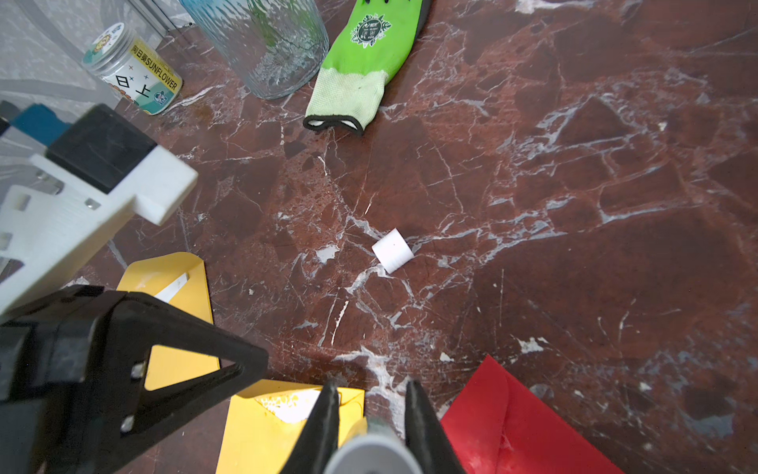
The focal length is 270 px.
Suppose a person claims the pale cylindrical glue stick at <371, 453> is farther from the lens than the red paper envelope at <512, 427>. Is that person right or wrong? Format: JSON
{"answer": "wrong"}
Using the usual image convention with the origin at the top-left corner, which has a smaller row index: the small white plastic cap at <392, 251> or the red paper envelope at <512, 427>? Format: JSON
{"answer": "the small white plastic cap"}
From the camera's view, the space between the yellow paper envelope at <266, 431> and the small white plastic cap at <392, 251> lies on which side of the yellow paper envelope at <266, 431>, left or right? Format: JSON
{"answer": "right"}
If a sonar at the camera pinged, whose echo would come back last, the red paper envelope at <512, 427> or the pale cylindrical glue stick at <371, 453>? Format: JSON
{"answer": "the red paper envelope"}
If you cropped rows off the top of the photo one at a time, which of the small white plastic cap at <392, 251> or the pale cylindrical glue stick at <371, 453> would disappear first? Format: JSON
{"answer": "the small white plastic cap"}
